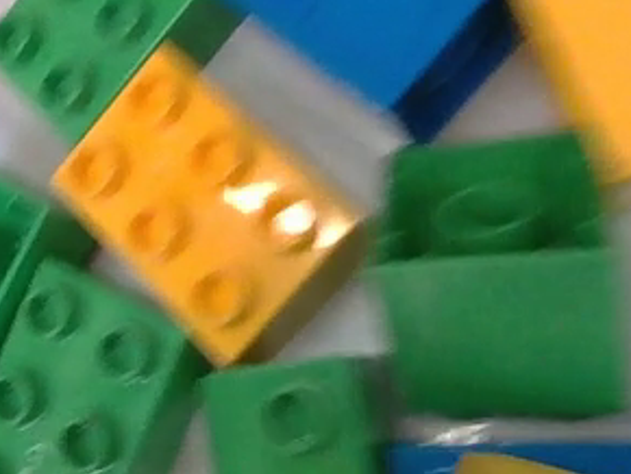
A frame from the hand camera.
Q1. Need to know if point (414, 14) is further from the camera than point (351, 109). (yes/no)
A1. No

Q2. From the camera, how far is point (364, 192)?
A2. The distance from the camera to point (364, 192) comes out to 15.3 cm.

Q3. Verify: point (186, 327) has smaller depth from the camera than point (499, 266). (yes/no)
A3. No

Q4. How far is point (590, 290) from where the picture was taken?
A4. The picture puts point (590, 290) at a depth of 11.8 cm.

